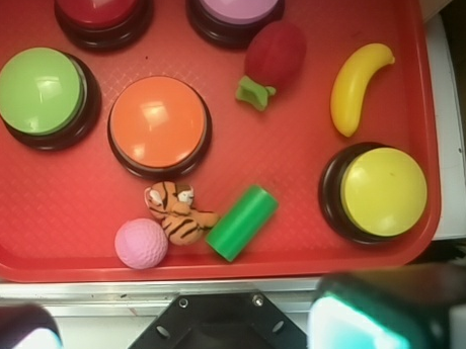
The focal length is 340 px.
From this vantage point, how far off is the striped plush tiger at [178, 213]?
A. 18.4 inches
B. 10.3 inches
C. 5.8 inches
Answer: B
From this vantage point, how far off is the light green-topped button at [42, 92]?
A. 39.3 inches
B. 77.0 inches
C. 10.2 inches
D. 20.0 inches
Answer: C
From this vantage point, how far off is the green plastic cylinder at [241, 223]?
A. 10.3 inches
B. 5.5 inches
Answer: A
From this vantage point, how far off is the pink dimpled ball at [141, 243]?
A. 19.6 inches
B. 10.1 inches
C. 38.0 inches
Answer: B
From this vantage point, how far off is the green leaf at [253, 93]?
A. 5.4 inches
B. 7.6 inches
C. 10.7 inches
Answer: C
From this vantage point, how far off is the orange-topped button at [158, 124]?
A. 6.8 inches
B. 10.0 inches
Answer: B
